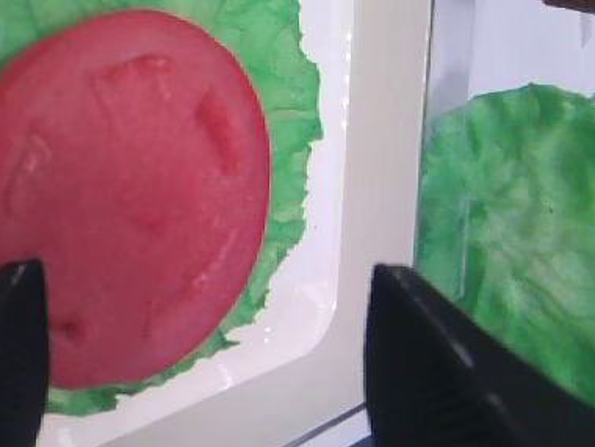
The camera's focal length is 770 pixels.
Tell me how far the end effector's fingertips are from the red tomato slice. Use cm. 4.7
